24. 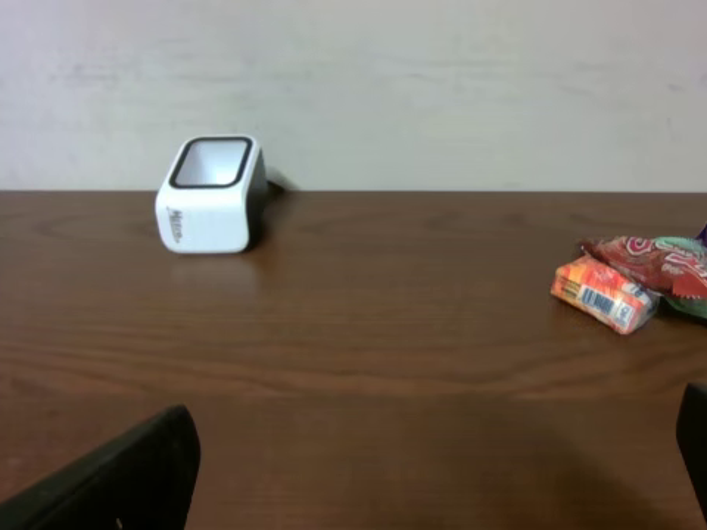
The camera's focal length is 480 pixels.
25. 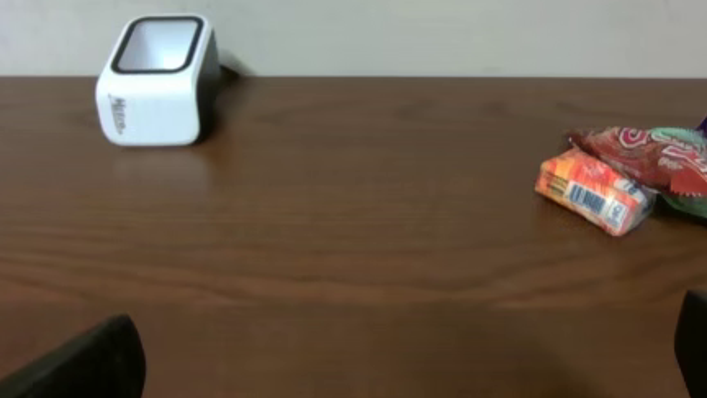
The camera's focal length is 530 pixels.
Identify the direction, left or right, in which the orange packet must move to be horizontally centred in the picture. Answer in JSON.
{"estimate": "left"}
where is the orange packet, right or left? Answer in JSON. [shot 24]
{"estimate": "right"}
